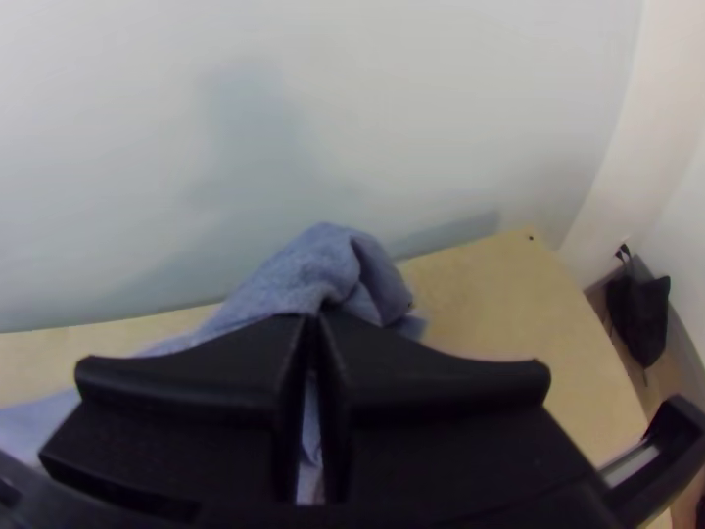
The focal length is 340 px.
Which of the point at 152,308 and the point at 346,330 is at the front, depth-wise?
point at 346,330

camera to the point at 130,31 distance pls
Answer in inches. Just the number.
6

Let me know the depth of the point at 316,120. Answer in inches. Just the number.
11

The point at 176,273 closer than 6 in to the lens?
no

